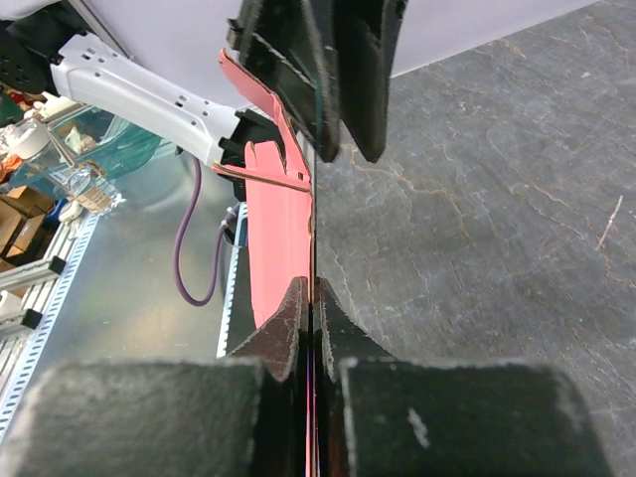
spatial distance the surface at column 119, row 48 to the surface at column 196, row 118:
373 millimetres
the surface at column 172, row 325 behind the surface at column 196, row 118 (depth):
96 millimetres
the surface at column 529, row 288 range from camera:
371 millimetres
